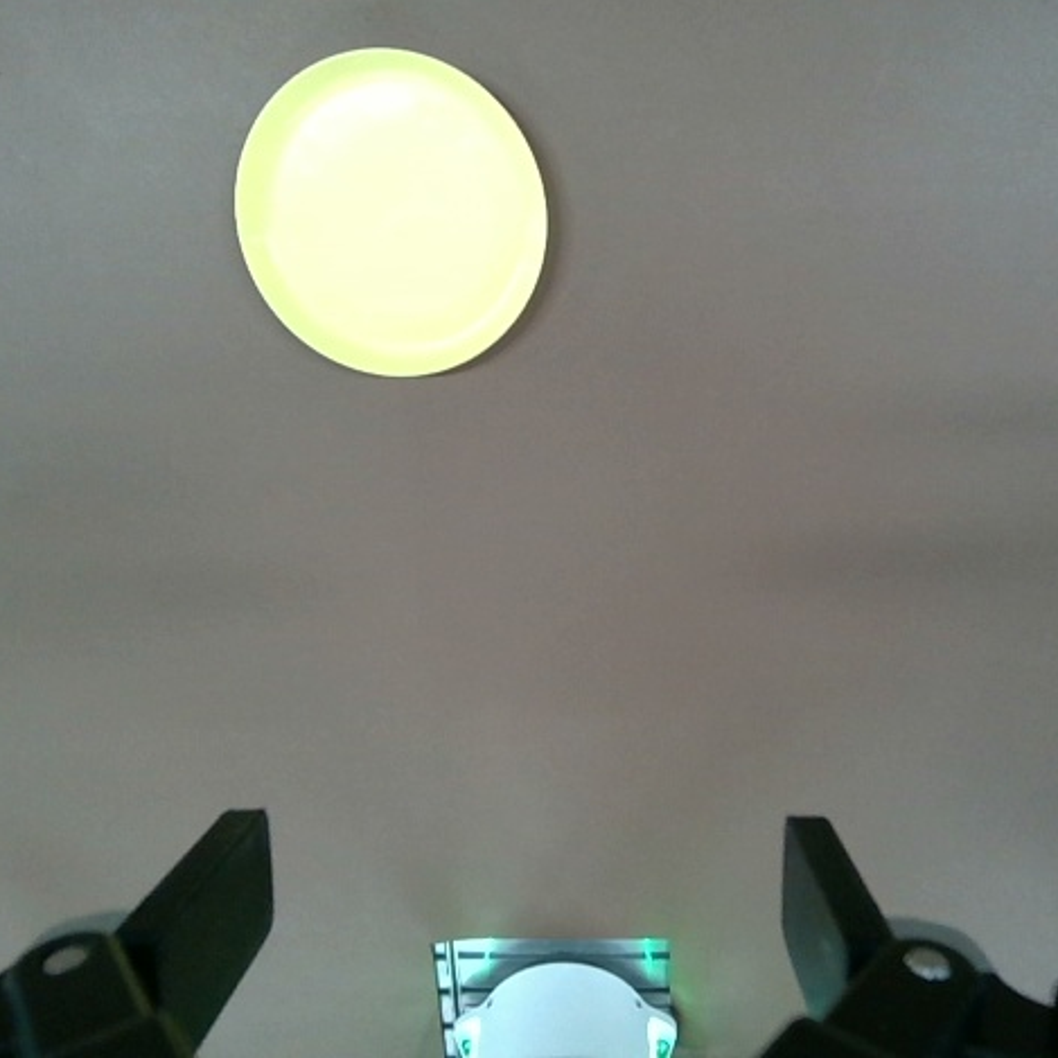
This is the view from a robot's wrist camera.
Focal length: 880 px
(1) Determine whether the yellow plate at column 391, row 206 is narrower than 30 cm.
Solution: yep
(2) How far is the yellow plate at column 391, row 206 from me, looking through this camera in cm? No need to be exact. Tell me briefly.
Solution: Approximately 53 cm.
